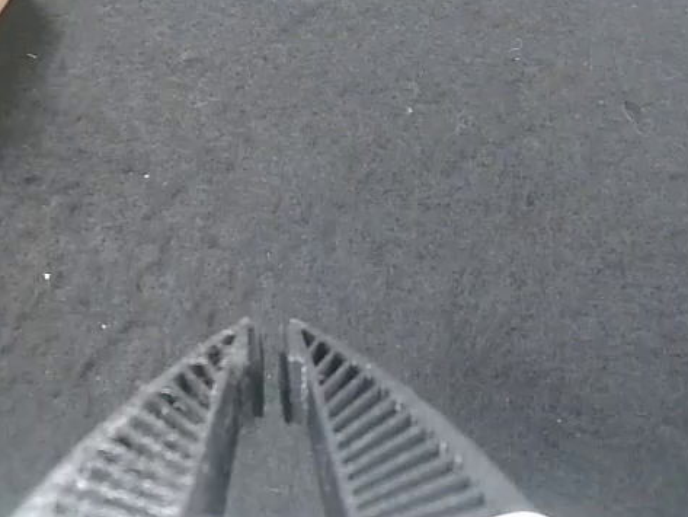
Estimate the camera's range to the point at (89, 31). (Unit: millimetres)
244 mm
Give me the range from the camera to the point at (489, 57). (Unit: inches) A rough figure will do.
9 in
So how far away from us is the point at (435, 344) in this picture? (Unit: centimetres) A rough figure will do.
19 cm
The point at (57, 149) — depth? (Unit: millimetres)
221 mm
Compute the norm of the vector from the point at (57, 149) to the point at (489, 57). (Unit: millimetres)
153 mm
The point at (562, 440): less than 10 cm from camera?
no
